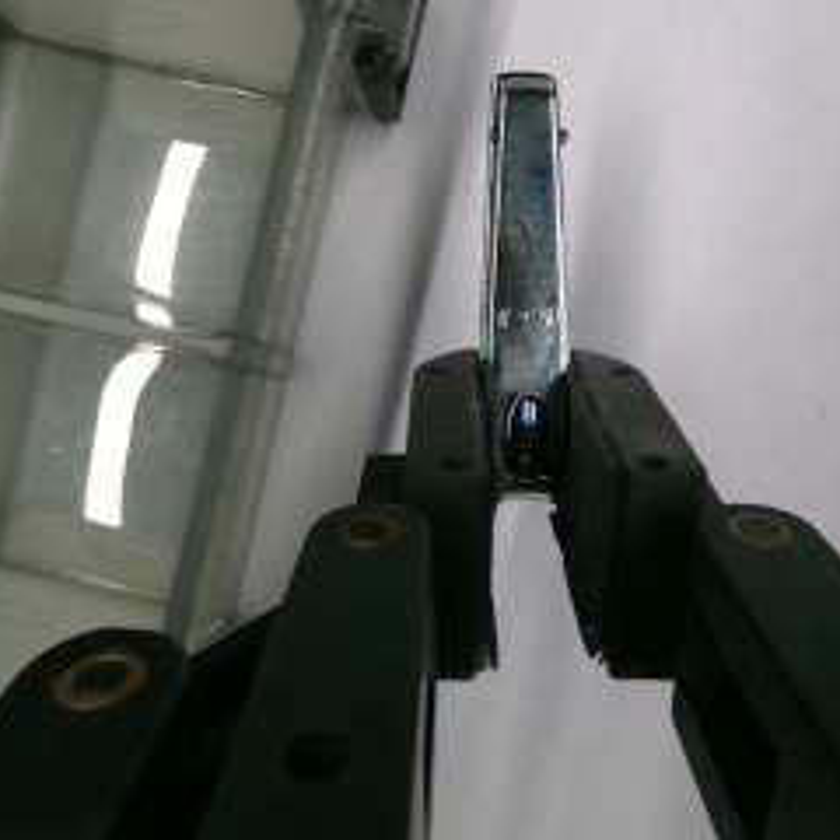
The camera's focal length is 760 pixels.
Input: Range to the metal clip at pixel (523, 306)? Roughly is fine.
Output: 9 centimeters
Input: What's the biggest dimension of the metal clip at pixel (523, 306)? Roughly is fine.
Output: 5 centimeters
